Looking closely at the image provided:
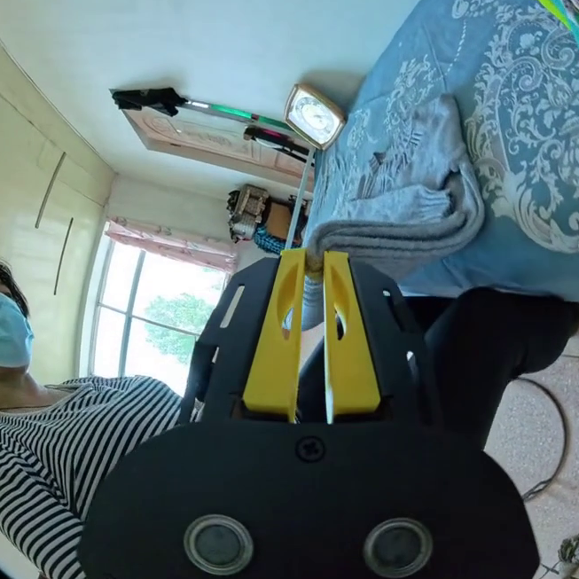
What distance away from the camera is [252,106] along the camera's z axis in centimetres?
159.7

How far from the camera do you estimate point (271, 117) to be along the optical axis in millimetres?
1692

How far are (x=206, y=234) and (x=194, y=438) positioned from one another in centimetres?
417.8

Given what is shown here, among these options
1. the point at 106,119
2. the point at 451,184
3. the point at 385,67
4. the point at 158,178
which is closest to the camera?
the point at 451,184

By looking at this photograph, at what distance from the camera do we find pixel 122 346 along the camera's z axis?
403.6 cm

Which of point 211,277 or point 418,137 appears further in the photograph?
point 211,277

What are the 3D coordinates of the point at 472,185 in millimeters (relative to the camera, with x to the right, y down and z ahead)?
(310, -170, 324)

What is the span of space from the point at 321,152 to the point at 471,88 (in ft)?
4.968

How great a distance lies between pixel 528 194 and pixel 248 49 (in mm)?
1600

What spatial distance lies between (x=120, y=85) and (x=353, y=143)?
2.094 m

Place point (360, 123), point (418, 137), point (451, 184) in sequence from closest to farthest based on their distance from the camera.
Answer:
point (451, 184), point (418, 137), point (360, 123)

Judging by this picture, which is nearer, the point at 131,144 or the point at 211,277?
the point at 131,144

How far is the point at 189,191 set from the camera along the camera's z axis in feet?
12.498

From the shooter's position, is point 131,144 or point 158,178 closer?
point 131,144

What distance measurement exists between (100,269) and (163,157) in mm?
2464

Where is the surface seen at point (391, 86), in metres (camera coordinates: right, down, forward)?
(0.400, -0.807, 0.726)

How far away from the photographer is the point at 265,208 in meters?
3.318

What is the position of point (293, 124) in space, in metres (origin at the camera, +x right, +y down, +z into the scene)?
(0.013, -1.230, 1.603)

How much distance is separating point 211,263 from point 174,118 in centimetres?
238.4

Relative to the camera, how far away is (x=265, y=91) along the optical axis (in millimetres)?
1383

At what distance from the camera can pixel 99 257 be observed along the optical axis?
12.321 feet

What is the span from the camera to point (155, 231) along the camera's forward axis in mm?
3736

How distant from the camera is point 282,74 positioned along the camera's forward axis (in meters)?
1.177
